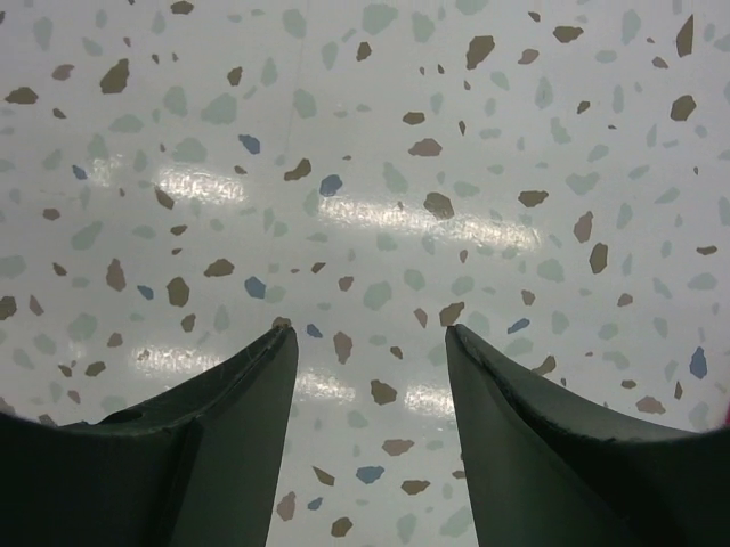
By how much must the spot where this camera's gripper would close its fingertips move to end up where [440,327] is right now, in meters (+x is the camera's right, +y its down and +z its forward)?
(0.045, 0.013, 0.147)

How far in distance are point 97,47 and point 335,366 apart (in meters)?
0.250

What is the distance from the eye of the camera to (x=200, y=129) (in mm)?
282

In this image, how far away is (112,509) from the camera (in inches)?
2.06

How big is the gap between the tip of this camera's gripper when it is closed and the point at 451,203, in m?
0.166

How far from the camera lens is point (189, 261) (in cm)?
28.7

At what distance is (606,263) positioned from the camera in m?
0.298

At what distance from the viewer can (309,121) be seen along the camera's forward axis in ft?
0.933

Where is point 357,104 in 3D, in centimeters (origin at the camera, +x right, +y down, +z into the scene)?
(-1.1, -11.2, 28.5)

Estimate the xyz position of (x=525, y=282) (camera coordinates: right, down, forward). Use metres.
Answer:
(0.100, 0.001, 0.297)

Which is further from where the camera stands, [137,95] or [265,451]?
[137,95]

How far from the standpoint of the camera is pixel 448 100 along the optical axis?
28.7 centimetres

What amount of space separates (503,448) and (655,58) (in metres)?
0.313

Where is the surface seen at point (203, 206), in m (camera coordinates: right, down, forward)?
(-0.109, -0.047, 0.285)

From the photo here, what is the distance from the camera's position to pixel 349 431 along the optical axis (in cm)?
29.9

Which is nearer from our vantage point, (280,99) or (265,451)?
(265,451)

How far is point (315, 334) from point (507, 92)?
0.656 ft

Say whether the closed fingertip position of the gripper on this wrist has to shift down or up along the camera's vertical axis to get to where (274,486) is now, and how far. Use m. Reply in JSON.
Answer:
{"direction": "down", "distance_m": 0.037}

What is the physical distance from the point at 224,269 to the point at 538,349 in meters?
0.214

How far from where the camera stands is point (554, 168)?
293mm

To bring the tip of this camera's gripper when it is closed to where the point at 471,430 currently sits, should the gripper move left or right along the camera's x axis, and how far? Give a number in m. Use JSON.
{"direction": "right", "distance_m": 0.026}

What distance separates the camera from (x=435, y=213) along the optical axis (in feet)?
0.957

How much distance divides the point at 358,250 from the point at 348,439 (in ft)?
0.414

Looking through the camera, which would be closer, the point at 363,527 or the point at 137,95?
the point at 137,95

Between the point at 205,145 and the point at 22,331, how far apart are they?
0.169 metres
